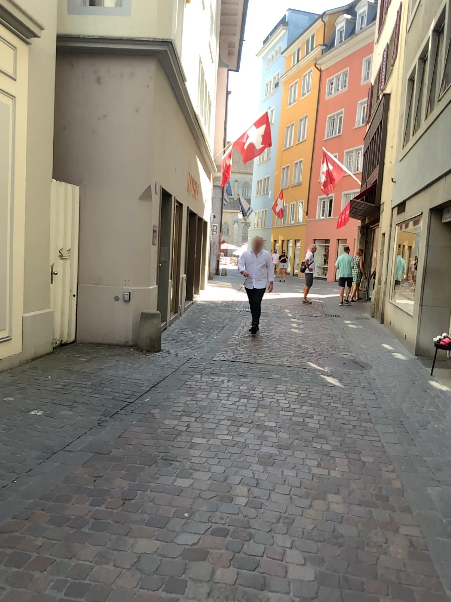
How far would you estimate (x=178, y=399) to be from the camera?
15.3ft

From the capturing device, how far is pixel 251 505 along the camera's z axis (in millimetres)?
2775

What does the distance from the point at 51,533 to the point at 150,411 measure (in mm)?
1896

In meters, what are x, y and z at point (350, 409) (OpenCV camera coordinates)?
(1.17, 1.04, 4.73)

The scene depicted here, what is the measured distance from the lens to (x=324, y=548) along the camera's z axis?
2430 mm

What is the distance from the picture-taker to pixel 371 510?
9.33ft

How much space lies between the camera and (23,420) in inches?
153

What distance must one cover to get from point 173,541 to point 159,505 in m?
0.35

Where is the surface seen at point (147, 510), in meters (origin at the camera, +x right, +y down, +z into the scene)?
(-0.42, 1.12, 2.66)

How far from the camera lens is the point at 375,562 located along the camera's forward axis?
2350 millimetres

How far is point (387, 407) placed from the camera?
4891 mm

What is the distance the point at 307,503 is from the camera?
2863mm

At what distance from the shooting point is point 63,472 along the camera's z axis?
3.08 m

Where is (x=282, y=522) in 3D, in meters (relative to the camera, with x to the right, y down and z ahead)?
(0.29, 1.17, 2.63)
